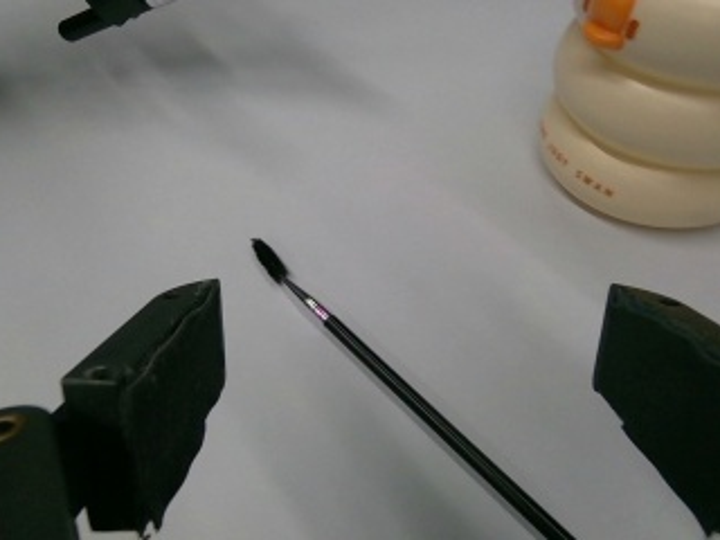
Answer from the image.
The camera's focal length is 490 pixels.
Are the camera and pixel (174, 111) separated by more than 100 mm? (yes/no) Yes.
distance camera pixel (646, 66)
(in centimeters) ~16.1 cm.
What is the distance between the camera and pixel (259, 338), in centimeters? ~19.6 cm.
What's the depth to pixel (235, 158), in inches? ~10.5 in.
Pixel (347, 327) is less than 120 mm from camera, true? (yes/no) No.
